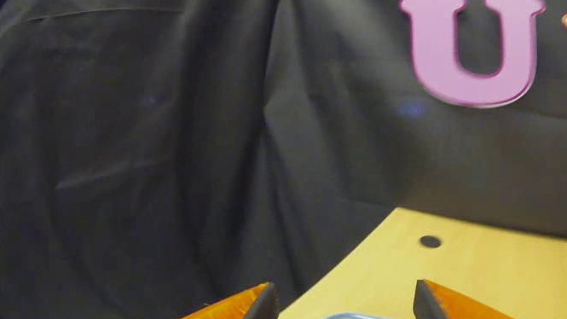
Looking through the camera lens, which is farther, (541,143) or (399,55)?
(399,55)

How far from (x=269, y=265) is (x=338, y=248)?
0.775ft

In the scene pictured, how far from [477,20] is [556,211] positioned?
53.3cm

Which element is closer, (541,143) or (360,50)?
(541,143)

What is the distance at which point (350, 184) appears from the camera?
77.2cm

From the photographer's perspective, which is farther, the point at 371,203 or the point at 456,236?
the point at 371,203

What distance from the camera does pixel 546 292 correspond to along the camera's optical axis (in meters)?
0.25

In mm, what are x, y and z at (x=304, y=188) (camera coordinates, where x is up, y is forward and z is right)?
(-101, 824, 63)

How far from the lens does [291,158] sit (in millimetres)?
810

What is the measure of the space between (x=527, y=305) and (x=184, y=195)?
0.77 metres

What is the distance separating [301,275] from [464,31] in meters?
0.98

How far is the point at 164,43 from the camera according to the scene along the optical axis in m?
0.55

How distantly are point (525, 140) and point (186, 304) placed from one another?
0.98 m

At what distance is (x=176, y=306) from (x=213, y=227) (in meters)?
0.29

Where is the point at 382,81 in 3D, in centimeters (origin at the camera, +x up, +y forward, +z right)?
(22.0, 60.6, 23.0)

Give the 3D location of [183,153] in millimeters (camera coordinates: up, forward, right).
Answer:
(17, 631, -243)

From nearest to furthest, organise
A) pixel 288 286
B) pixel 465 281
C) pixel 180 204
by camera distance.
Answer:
pixel 465 281, pixel 180 204, pixel 288 286

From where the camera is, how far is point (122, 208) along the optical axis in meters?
0.53

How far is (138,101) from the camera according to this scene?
537mm

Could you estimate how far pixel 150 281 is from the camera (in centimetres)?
58.1

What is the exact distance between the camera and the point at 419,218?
612 millimetres

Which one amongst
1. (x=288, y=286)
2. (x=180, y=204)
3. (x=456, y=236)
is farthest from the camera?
(x=288, y=286)

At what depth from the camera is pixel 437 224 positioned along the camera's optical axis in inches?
22.34
